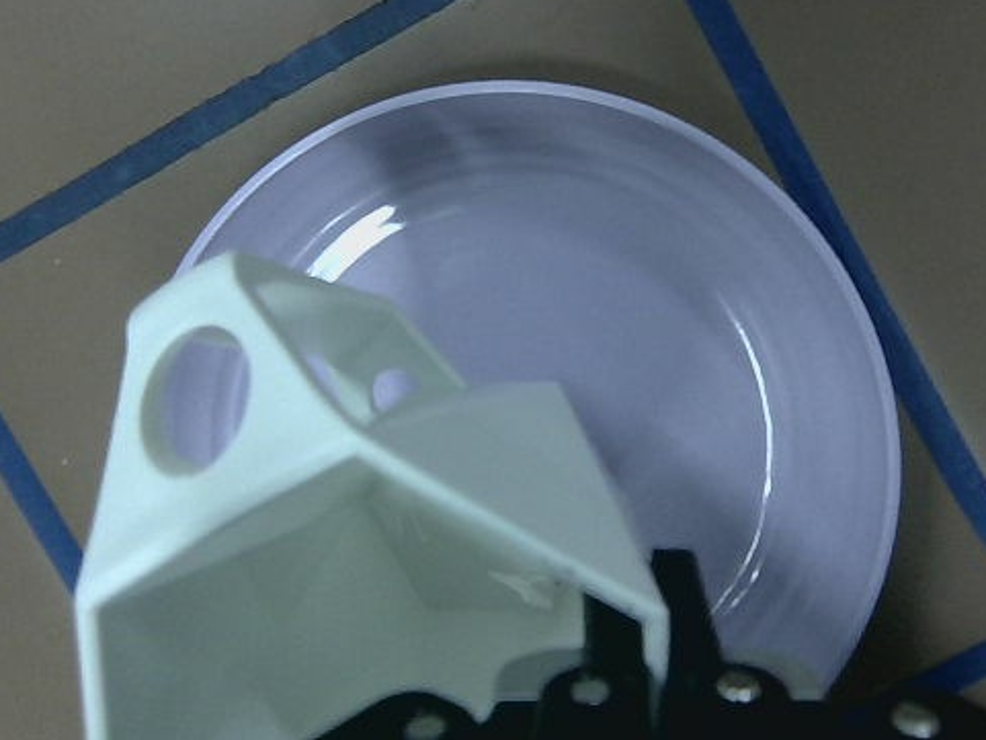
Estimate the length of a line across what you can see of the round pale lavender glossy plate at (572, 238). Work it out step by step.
Physical size ~ 17.2 cm
Edges: (336, 123), (894, 517)
Size in pixels = sqrt((894 - 336)**2 + (517 - 123)**2) = 683 px
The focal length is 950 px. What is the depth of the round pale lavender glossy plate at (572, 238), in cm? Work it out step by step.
Depth = focal length * physical size / size in pixels = 950 * 17.2 / 683 = 23.9 cm
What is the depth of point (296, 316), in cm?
19.2
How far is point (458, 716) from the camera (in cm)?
10.7
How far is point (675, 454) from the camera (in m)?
0.26
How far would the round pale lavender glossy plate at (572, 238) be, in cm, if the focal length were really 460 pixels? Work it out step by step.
Depth = focal length * physical size / size in pixels = 460 * 17.2 / 683 = 11.6 cm
